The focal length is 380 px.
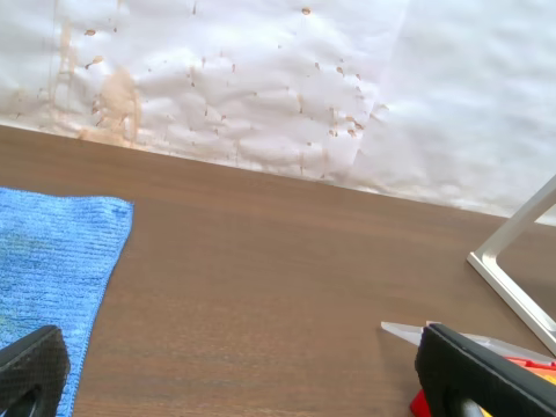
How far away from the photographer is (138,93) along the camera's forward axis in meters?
0.539

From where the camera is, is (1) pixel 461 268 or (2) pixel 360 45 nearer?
(1) pixel 461 268

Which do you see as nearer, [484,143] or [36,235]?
[36,235]

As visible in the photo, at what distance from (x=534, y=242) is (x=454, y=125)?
0.236 m

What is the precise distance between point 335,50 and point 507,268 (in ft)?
1.293

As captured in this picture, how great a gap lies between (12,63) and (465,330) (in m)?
0.662

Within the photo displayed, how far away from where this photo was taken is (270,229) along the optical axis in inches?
18.83

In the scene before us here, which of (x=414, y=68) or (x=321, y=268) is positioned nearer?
(x=321, y=268)

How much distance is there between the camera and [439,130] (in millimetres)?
651

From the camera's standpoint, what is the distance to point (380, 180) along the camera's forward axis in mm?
675

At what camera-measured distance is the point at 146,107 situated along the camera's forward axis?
1.804ft

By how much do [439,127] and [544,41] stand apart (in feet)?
0.607

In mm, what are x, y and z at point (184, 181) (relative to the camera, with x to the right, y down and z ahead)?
(-133, -39, 523)

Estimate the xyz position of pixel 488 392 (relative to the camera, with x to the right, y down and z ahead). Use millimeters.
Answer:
(37, 33, 72)

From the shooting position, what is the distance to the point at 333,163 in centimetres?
64.5

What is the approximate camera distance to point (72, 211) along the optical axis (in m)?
0.385

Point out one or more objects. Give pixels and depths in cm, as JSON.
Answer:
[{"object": "white wall", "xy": [275, 80], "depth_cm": 56.5}]

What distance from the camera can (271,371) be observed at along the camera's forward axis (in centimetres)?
29.7
